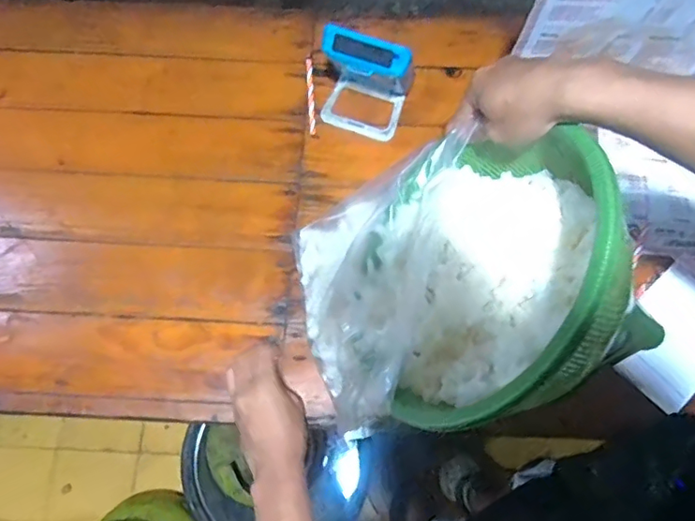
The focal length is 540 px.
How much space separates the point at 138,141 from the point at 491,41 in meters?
0.50

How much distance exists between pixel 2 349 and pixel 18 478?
2.932 feet

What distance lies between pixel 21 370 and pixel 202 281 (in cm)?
21.9

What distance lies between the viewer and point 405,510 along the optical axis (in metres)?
1.24

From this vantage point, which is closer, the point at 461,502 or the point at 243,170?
the point at 243,170

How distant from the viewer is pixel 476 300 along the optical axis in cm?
48.9

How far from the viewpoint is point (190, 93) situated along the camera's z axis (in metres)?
0.69

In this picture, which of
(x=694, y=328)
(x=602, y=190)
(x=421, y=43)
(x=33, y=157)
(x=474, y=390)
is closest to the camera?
(x=602, y=190)

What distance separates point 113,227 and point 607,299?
54.4 centimetres

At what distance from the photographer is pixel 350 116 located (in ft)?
2.28

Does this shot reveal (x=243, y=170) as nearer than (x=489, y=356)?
No

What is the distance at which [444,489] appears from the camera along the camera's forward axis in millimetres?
1238

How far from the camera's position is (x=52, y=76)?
69.4 cm

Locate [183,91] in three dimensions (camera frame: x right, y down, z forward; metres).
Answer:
(-0.210, -0.216, 0.692)

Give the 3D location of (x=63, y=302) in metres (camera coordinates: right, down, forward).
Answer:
(-0.328, 0.048, 0.625)

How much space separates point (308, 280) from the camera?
0.61 meters

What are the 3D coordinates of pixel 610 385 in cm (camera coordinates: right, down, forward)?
(29.2, 13.9, 60.3)

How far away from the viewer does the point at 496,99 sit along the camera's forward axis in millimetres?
421

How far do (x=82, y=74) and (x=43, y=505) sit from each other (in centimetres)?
105.8

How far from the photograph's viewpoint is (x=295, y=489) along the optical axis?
18.79 inches

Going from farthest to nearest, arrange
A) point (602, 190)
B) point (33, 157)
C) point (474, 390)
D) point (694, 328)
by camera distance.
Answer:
point (33, 157)
point (694, 328)
point (474, 390)
point (602, 190)

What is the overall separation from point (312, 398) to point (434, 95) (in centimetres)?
41.4

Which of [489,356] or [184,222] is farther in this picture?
[184,222]
